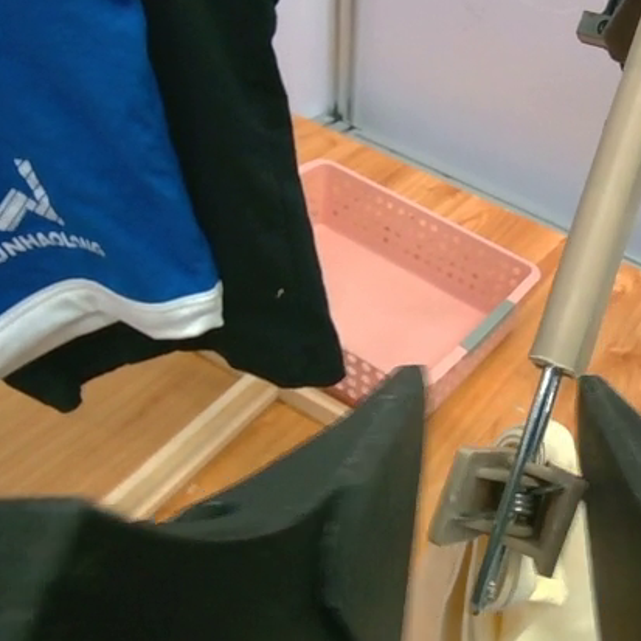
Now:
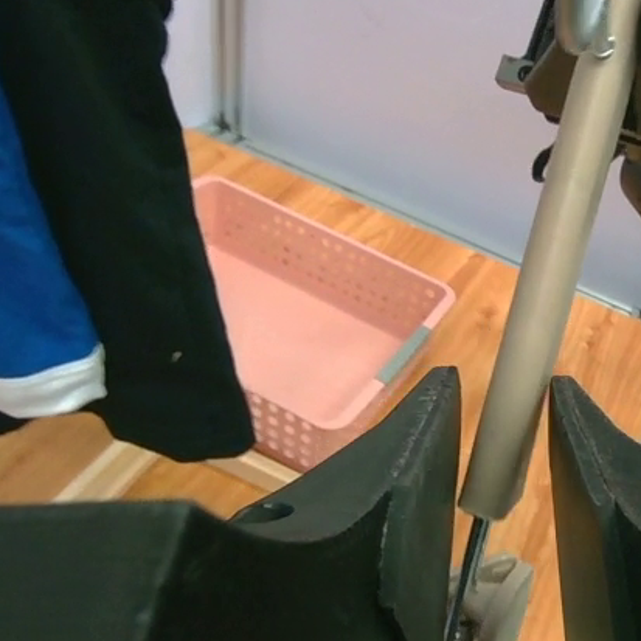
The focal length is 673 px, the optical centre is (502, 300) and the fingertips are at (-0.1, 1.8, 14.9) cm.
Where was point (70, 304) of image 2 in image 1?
[198, 245]
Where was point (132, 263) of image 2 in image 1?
[246, 211]
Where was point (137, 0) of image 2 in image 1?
out of view
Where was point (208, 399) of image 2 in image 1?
[305, 333]
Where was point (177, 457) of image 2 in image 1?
[278, 382]
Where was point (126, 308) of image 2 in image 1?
[240, 249]
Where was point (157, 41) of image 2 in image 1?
[268, 21]
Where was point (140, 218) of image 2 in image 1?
[252, 171]
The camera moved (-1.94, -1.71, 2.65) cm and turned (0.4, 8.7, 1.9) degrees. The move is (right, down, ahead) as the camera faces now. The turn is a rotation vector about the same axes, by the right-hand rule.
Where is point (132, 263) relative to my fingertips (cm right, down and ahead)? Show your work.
Match in image 1: (246, 211)
Lens distortion: small
Corrected for the turn = (246, 211) rotated by (-0.4, -8.7, -1.9) degrees = (118, 220)
Disparity in y = 220 - 263 = -43 px
Pixels from centre = 220 - 300 = -80 px
Depth = (focal length * move down - pixels from centre * move ahead) / disparity = (673 * (-1.71) - (-80) * 2.65) / (-43) = (-1150.83 - (-212)) / (-43) = -938.83 / (-43) = 21.8 cm
Right of the camera = (x - centre x) * depth / focal length = (132 - 502) * 21.8 / 673 = -12.0 cm
Down from the camera = (y - centre y) * depth / focal length = (263 - 300) * 21.8 / 673 = -1.2 cm
From the fingertips = (right, down, depth) - fingertips = (-12.0, -1.2, 21.8) - (-0.1, 1.8, 14.9) = (-11.9, -3.0, 6.9) cm
Between the fingers? no
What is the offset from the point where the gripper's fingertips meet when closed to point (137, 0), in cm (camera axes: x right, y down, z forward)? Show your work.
Match in image 1: out of view, so can't triangulate
Depth: about 18.2 cm
Right of the camera: about -10.0 cm
Down from the camera: about -8.2 cm
From the fingertips = (right, down, depth) - fingertips = (-10.0, -8.2, 18.2) - (-0.1, 1.8, 14.9) = (-9.9, -10.0, 3.3) cm
Between the fingers? no
